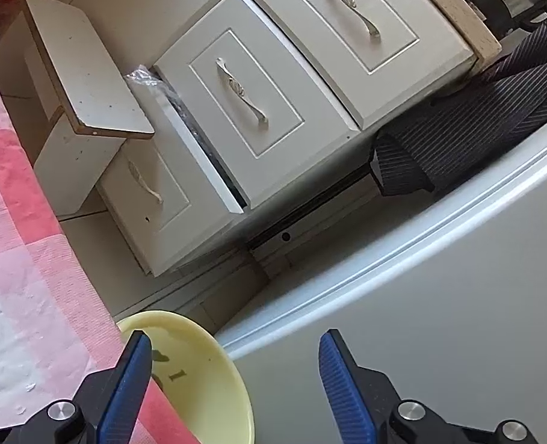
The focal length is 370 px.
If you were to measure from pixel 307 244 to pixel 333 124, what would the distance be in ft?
2.112

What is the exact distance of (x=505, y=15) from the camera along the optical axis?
2.328 feet

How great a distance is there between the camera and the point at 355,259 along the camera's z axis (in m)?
0.593

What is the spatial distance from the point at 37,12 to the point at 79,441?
2.292 ft

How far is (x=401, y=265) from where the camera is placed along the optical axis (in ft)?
1.351

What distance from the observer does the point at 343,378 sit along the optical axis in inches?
3.67

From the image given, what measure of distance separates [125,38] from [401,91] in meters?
0.526

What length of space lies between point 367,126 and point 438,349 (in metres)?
0.330

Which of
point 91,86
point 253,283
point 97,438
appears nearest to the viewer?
point 97,438

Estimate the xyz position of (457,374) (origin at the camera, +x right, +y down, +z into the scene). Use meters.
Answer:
(0.242, 0.189, 0.406)

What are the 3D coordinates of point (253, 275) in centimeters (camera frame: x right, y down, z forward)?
(-6.1, 16.4, 114.0)

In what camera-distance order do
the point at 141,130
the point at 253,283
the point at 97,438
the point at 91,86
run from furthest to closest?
1. the point at 253,283
2. the point at 141,130
3. the point at 91,86
4. the point at 97,438

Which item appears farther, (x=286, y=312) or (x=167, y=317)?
(x=286, y=312)

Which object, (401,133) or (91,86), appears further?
(401,133)

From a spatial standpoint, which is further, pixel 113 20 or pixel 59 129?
pixel 113 20

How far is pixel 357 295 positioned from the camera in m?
0.430

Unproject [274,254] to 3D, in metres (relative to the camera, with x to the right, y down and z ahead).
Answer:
(0.002, 0.105, 1.190)

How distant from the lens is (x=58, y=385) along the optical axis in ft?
0.312

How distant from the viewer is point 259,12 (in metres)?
0.548

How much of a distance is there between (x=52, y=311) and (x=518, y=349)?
1.608ft

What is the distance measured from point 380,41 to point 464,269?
0.344m

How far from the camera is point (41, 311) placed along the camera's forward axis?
10.5 cm

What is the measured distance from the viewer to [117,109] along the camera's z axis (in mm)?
539
